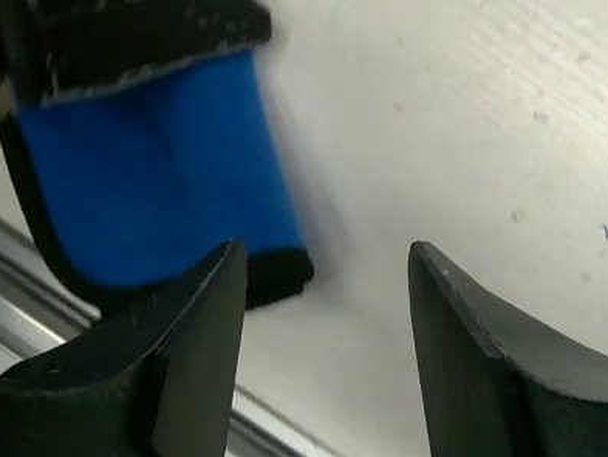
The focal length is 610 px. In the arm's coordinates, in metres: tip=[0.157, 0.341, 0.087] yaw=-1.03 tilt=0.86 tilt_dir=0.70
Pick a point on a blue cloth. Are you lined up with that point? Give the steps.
Blue cloth: pixel (158, 172)
Spot straight below the gripper: (365, 225)
Offset right in the image ≈ -0.067 m
Offset up in the image ≈ 0.020 m
Image right, in the arm's axes = (cos(yaw), sin(yaw)) = (cos(-1.03), sin(-1.03)) = (0.515, -0.857)
Image up, in the arm's axes = (-sin(yaw), cos(yaw)) = (0.857, 0.515)
Move = offset right × image right + offset up × image up = -0.067 × (0.515, -0.857) + 0.020 × (0.857, 0.515) = (-0.017, 0.068) m
New position = tip + move = (0.157, 0.341) + (-0.017, 0.068) = (0.140, 0.409) m
Distance to move = √((-0.017)² + 0.068²) = 0.070 m
Lined up (within 0.02 m)? 0.070 ≥ 0.02, so no
